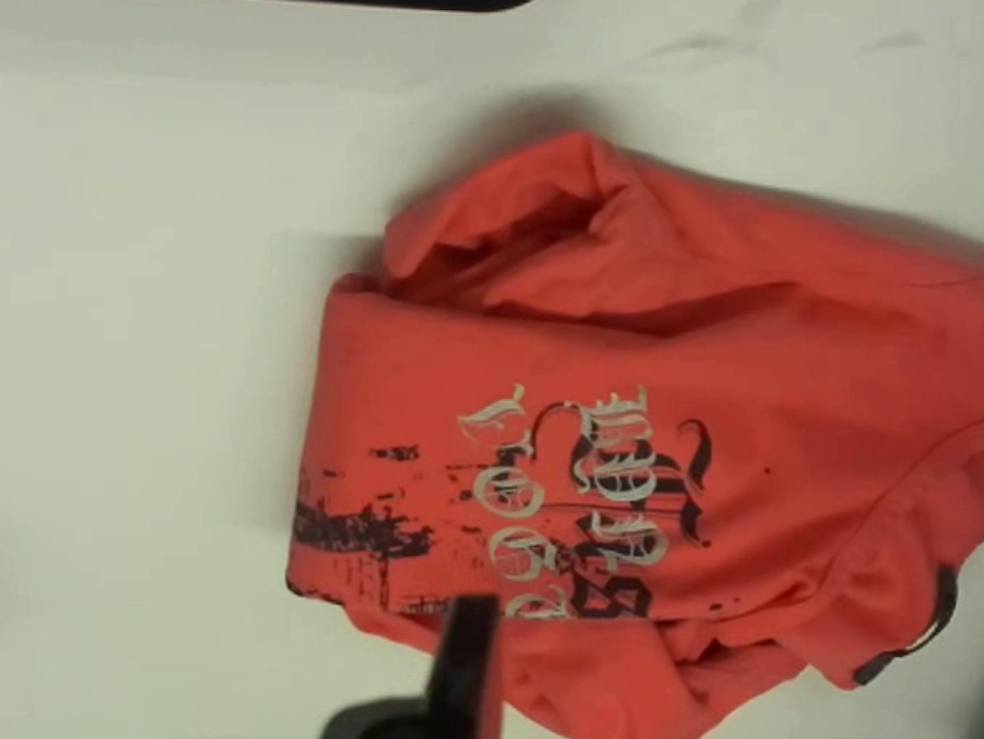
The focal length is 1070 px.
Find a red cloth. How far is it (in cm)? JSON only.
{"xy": [692, 410], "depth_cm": 39.5}
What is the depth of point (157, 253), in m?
0.390
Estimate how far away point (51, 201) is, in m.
0.376
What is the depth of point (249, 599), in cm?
47.3
